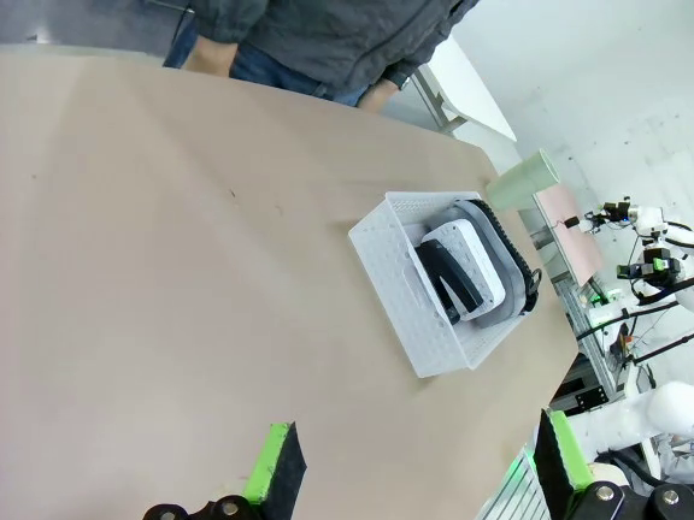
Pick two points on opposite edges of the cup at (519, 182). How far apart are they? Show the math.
Physical span ≈ 7.9 cm
Edges: (510, 168), (530, 197)
Span in the image = √((530 - 510)² + (197 - 168)²) = 35 px
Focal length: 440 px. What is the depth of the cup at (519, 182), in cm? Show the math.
Distance from the camera = focal length × physical span / span in the image = 440 × 7.9 / 35 = 99.3 cm
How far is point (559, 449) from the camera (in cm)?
11.2
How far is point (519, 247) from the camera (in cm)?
97.9
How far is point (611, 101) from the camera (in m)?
2.35
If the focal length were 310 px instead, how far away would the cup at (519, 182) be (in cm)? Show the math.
Distance from the camera = focal length × physical span / span in the image = 310 × 7.9 / 35 = 70.0 cm
